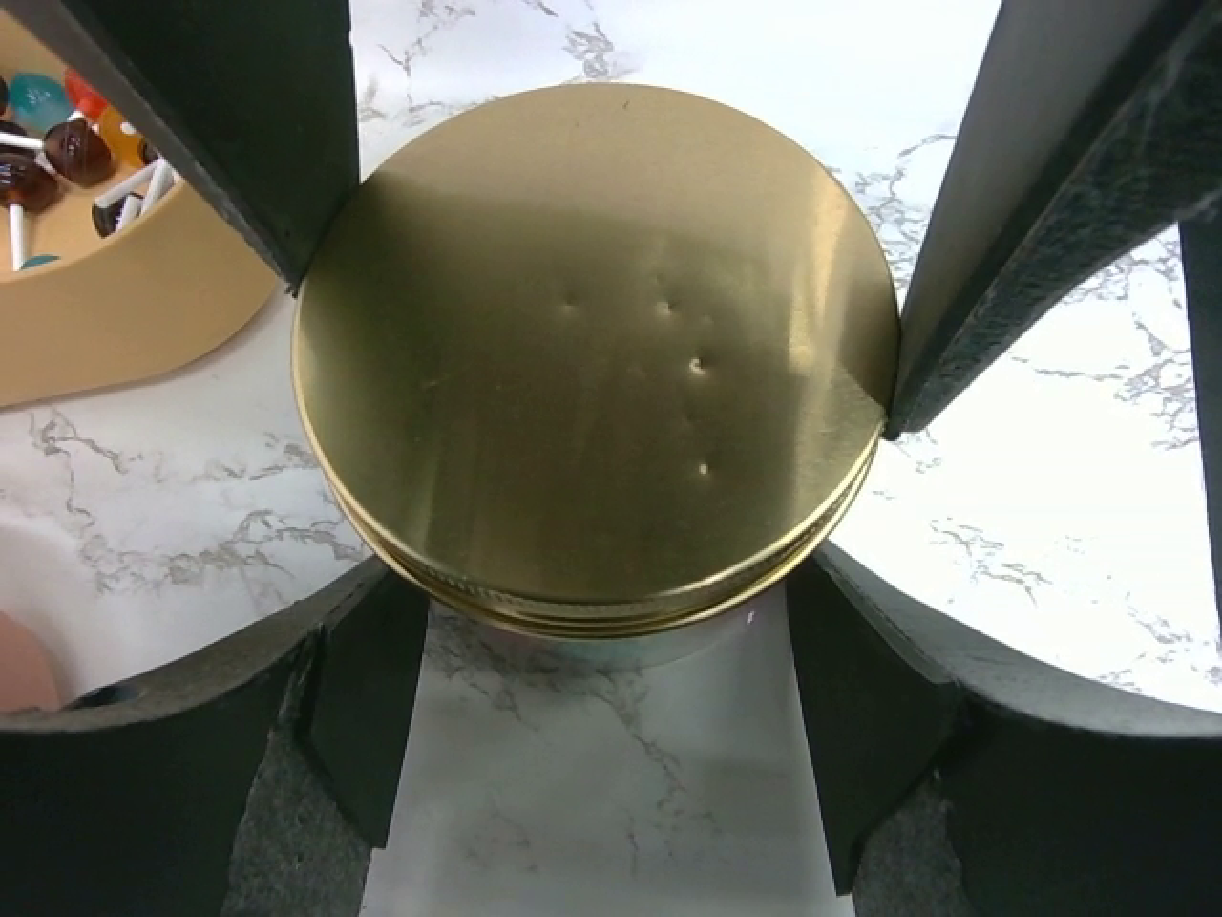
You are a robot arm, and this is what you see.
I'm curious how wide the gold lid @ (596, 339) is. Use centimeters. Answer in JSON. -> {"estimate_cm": 7.7}
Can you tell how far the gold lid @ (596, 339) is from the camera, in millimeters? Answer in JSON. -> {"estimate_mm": 96}
